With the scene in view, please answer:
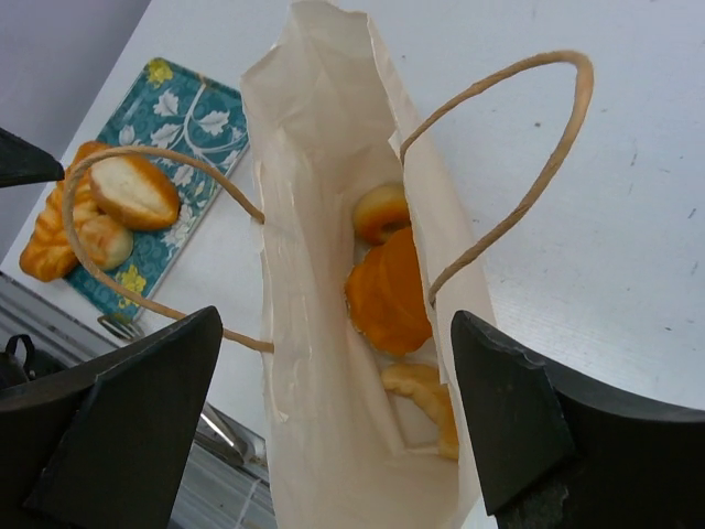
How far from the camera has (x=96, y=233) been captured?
0.60 metres

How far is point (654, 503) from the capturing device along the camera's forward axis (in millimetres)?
55

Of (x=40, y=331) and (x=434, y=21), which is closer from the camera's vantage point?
(x=434, y=21)

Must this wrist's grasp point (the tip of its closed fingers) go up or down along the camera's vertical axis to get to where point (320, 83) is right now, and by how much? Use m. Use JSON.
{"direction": "up", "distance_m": 0.152}

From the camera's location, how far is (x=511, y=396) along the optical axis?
0.313 feet

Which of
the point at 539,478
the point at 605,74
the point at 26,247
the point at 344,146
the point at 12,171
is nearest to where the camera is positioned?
the point at 539,478

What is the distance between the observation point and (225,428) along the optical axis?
53.7cm

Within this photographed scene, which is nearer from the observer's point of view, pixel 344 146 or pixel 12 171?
pixel 12 171

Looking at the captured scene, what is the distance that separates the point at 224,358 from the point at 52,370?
0.29m

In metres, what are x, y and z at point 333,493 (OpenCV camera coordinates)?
(-0.012, 0.132, 0.256)

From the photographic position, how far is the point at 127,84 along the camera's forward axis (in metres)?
0.73

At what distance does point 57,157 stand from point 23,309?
0.29 metres

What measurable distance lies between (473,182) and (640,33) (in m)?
0.26

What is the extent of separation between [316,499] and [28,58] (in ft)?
2.71

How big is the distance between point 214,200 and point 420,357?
0.37 metres

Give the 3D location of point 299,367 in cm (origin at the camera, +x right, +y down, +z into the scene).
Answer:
(-3.0, 5.3, 24.0)

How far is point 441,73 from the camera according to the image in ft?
1.87

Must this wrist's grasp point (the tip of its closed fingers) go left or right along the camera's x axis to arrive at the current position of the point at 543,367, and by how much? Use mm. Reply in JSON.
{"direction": "right", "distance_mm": 48}

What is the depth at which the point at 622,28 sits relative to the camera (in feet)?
1.70

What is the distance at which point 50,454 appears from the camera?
0.07m

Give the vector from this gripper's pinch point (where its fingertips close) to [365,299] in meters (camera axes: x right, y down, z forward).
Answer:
(0.018, 0.011, 0.276)

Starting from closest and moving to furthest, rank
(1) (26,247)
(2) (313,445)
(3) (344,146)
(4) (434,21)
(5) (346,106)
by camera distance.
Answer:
(2) (313,445), (5) (346,106), (3) (344,146), (4) (434,21), (1) (26,247)

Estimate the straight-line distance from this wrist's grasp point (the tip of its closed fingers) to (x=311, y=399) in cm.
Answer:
11.1

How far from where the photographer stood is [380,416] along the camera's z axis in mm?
428

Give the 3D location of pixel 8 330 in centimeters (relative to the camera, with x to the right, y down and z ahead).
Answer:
(-55.6, 9.5, 68.8)

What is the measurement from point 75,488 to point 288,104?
272 millimetres
